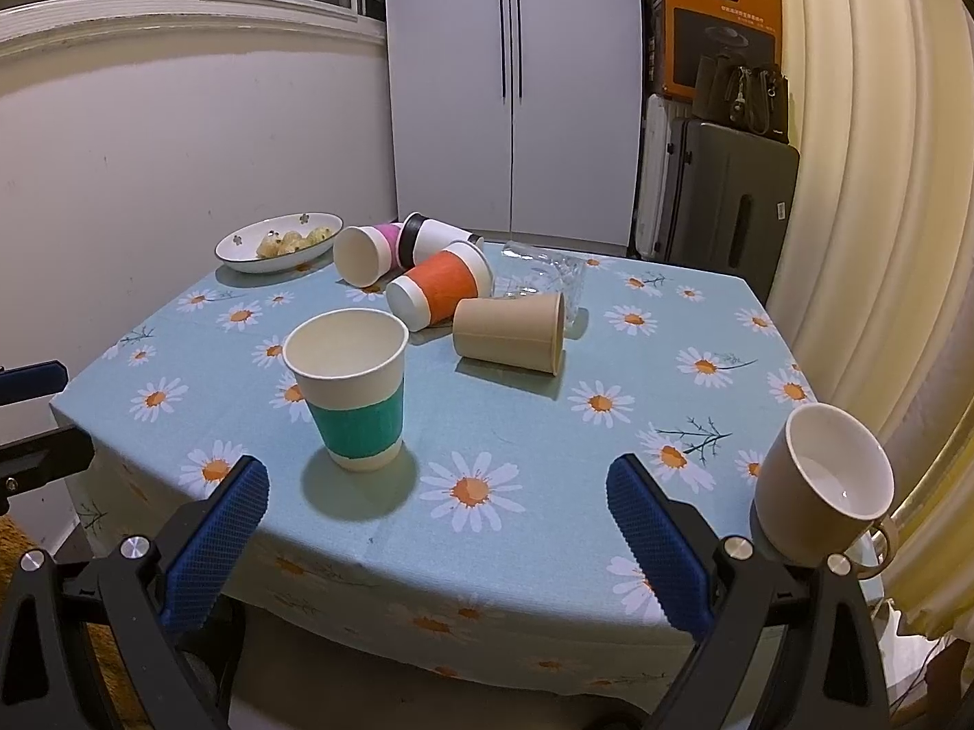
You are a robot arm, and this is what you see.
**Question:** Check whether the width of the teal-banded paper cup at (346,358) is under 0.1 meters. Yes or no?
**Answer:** yes

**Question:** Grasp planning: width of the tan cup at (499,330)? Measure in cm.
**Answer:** 5.4 centimeters

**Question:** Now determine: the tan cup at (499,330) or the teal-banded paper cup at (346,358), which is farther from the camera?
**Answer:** the tan cup

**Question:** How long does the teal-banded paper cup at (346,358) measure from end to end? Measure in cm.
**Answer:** 10.4 centimeters

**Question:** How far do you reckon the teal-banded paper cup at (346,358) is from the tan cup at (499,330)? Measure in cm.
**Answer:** 12.5 centimeters

